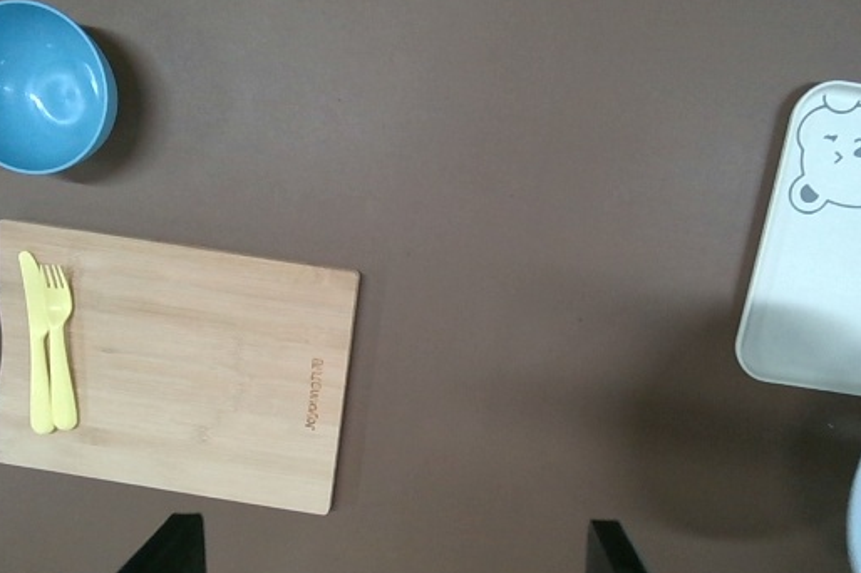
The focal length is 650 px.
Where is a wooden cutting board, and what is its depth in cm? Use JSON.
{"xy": [210, 354], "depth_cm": 59.8}
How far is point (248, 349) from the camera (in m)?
0.595
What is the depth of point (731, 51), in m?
0.551
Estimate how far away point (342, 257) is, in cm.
59.1
